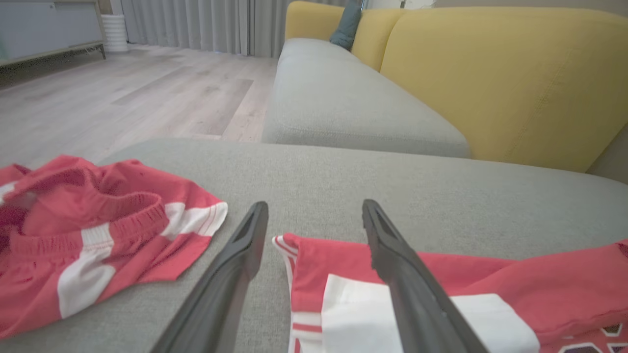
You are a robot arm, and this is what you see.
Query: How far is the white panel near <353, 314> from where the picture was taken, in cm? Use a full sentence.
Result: The distance from the camera to the white panel near <353, 314> is 15.4 cm.
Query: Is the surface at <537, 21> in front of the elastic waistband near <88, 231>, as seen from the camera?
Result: no
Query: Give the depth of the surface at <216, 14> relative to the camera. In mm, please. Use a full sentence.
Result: The camera is separated from the surface at <216, 14> by 3022 mm.
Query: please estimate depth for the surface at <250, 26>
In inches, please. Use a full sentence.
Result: The camera sees the surface at <250, 26> at a depth of 122.9 in.
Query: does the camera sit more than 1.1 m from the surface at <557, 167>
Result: no
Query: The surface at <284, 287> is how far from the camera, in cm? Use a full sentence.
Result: Looking through the camera, the surface at <284, 287> is about 19.1 cm away.
